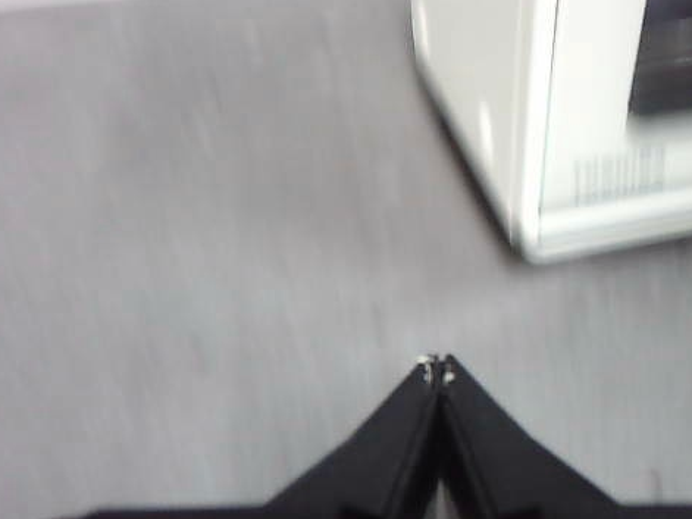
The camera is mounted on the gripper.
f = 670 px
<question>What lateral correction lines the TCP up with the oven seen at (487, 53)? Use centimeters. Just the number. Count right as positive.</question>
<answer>1.9</answer>
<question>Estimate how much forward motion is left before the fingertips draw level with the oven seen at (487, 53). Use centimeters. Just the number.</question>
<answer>17.8</answer>
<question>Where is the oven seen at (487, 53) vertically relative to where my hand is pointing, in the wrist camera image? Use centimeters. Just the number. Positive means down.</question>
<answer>-4.8</answer>
